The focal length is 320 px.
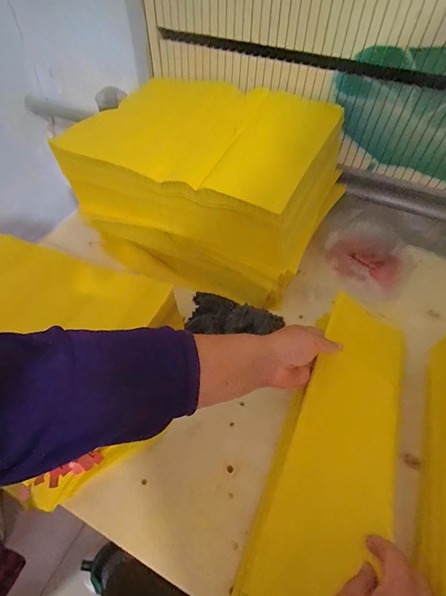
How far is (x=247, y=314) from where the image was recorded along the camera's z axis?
490 mm

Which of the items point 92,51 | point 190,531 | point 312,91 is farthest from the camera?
point 92,51

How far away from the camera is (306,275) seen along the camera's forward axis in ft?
1.929

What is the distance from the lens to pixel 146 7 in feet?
1.885

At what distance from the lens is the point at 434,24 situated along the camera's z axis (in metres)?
0.423

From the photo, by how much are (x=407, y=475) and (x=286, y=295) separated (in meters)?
0.301

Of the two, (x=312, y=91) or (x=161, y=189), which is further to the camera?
(x=312, y=91)

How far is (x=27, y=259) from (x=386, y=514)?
605mm

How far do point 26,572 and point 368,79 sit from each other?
1108 mm

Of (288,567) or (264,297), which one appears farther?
(264,297)

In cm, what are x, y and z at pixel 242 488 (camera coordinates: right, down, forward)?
(2.2, 22.2, 37.8)

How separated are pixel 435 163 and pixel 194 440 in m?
0.571

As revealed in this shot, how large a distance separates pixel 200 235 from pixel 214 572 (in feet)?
1.339

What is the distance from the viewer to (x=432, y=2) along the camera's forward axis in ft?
1.348

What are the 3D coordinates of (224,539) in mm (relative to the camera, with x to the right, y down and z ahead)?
(2, 261, 350)

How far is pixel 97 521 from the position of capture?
356 mm

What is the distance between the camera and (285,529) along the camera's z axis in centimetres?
33.0

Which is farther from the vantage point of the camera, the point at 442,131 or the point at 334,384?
the point at 442,131

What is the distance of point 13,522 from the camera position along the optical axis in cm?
69.0

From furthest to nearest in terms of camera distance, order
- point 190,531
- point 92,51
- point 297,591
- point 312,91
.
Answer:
point 92,51 → point 312,91 → point 190,531 → point 297,591

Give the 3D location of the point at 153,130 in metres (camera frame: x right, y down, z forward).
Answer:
(-0.120, -0.288, 0.555)

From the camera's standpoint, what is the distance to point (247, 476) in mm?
384

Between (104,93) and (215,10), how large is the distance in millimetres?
274
